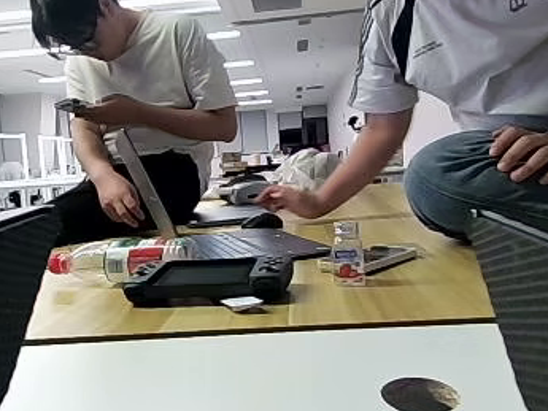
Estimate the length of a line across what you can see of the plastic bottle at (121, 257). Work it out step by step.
Actual size ≈ 6.5 cm
Endpoints: (121, 238), (121, 283)
Size in pixels = 283 - 238 = 45 px
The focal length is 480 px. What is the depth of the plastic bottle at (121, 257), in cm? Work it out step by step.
Depth = focal length × actual size / size in pixels = 480 × 6.5 / 45 = 69.3 cm
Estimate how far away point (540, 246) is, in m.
0.07
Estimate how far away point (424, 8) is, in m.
0.90
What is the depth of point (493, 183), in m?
0.73
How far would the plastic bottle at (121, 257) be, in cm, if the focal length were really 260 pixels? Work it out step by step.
Depth = focal length × actual size / size in pixels = 260 × 6.5 / 45 = 37.6 cm
